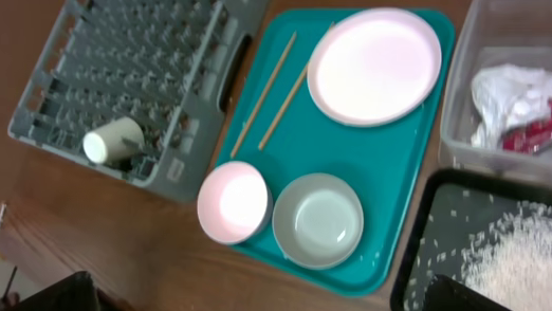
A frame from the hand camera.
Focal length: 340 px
| the spot at pixel (5,32) depth value (cm) | 75.3 |
| the spot at pixel (204,39) depth value (cm) | 55.0 |
| the spot at pixel (517,167) depth value (cm) | 34.9 |
| the spot at pixel (415,143) depth value (cm) | 46.5 |
